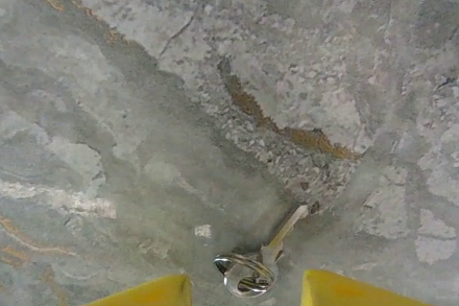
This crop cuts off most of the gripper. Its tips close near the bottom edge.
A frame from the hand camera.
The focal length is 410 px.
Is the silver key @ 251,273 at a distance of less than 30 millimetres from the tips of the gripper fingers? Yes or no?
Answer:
yes
